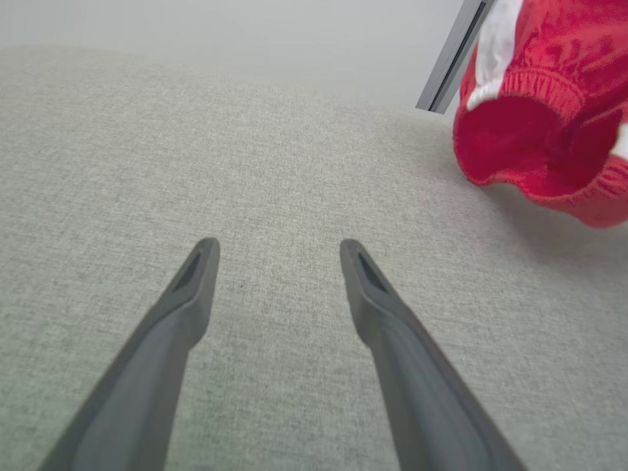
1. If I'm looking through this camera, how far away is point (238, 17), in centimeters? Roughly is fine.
56 centimeters
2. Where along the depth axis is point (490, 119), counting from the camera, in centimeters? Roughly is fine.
23 centimeters
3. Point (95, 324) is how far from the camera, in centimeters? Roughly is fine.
12 centimeters
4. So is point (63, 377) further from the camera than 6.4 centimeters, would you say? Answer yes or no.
Yes
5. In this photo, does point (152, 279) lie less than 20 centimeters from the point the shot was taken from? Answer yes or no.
Yes
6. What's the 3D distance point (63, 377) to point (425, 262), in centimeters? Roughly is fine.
17 centimeters
